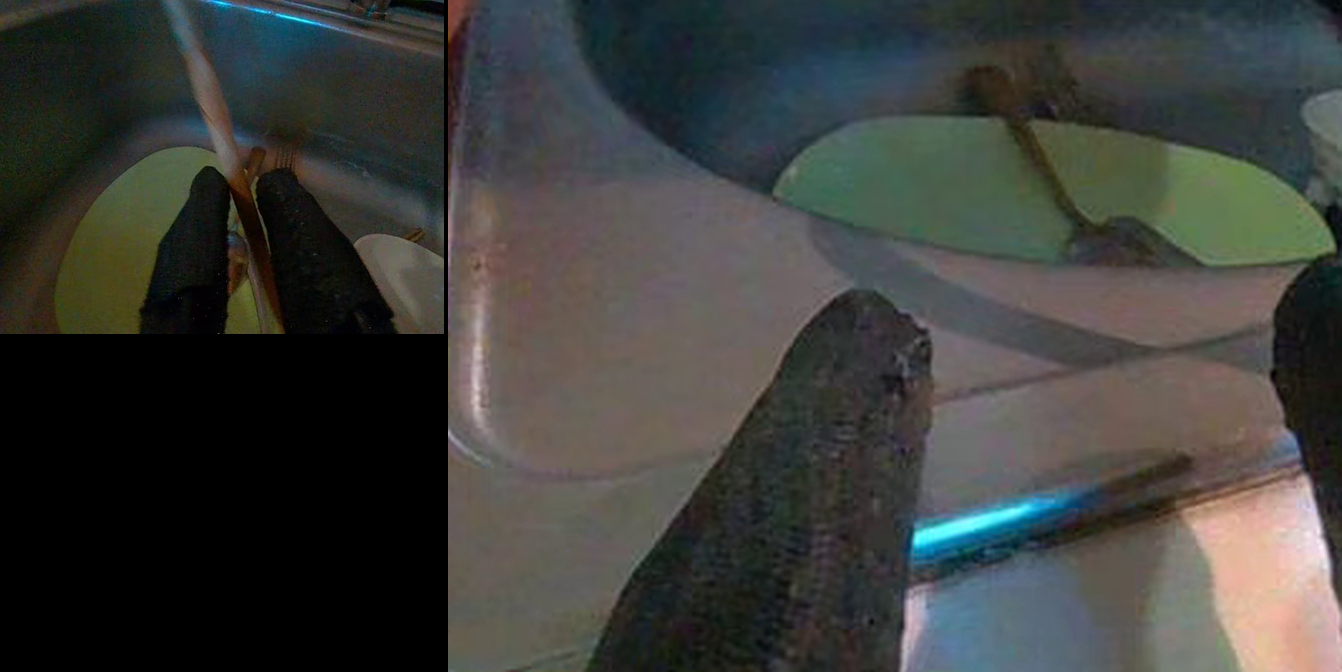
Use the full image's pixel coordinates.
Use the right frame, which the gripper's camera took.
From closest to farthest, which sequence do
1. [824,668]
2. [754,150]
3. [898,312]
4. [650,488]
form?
[824,668], [898,312], [650,488], [754,150]

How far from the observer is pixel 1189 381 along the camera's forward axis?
13.0 centimetres

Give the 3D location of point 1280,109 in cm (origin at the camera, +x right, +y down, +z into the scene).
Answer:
(19.4, -11.4, 49.0)

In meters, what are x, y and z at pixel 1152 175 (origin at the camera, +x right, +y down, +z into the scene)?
(0.114, -0.071, 0.441)

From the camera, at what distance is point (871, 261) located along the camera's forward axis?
0.492 feet

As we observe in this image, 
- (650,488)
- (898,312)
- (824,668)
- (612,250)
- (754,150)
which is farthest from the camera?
(754,150)

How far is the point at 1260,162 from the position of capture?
461mm

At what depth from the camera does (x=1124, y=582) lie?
0.382 feet

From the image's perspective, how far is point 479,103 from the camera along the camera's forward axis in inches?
7.23

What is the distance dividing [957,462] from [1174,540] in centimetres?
2.7

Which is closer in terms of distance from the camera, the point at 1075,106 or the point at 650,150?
the point at 650,150

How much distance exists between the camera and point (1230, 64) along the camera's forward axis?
1.669ft

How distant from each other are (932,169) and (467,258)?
30.8 cm

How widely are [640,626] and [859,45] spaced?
43.4 centimetres

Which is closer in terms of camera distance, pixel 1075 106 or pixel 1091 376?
pixel 1091 376

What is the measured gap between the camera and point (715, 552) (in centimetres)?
6.9

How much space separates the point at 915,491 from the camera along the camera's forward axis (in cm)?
9.1

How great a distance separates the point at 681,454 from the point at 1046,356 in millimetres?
48

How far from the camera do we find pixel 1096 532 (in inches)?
4.72

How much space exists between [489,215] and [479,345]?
29 mm

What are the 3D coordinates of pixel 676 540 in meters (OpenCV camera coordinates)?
(-0.014, 0.014, 0.072)

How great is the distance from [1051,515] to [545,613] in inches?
2.15

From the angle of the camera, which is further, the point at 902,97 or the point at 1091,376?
the point at 902,97
